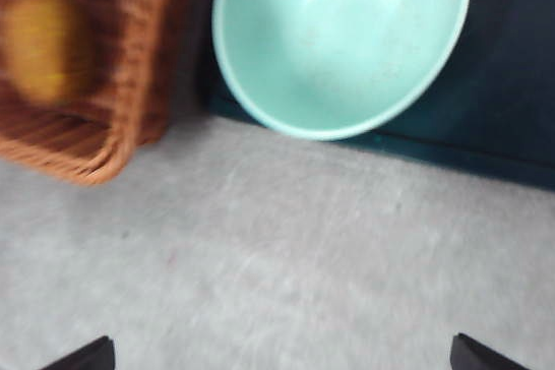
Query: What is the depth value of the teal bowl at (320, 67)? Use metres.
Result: 0.259
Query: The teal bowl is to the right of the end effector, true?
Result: Yes
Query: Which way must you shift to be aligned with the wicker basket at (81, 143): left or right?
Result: left
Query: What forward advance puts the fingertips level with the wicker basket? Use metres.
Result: 0.189
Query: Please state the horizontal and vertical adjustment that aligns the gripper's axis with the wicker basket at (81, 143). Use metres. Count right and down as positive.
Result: (-0.127, -0.023)
